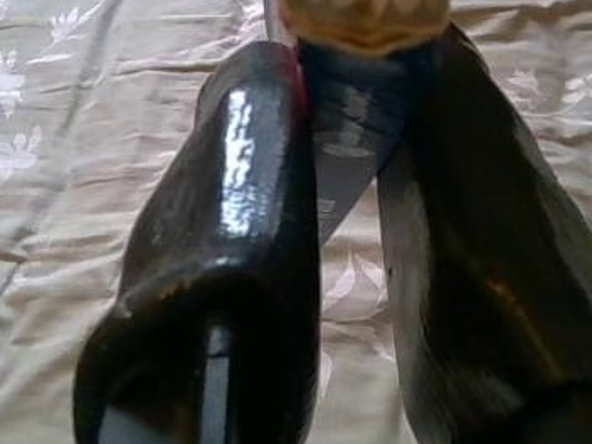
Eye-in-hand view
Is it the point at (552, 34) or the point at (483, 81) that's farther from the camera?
point at (552, 34)

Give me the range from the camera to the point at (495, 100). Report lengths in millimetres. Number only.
73

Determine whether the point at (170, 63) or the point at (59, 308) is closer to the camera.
point at (59, 308)

